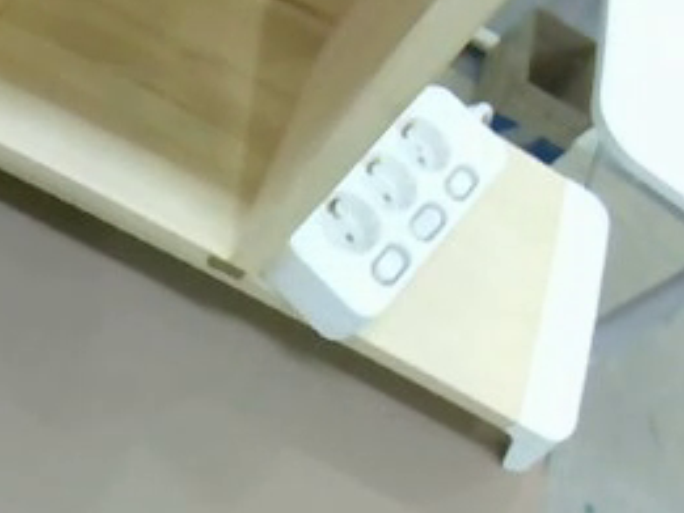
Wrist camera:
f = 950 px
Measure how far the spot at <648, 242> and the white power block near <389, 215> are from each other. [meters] 1.631 m
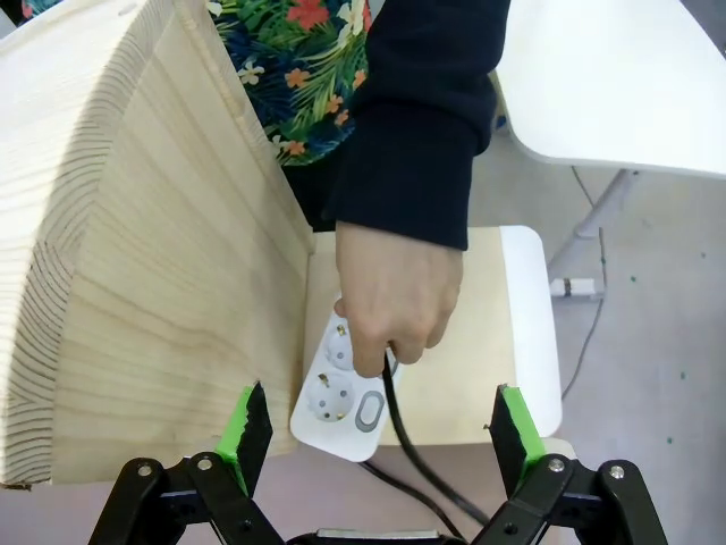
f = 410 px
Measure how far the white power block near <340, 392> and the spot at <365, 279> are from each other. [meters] 0.118 m
